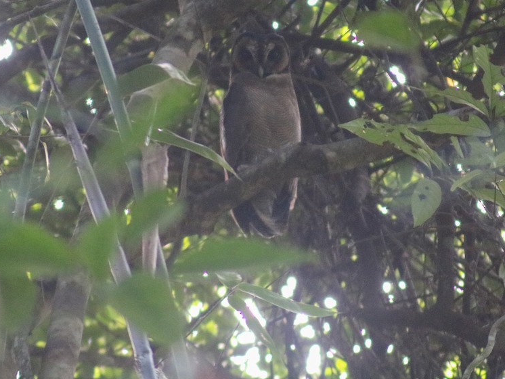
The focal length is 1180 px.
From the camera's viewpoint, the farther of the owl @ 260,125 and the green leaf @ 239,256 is the owl.
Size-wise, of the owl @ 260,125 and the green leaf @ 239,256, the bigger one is the owl.
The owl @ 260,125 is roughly 0.16m across.
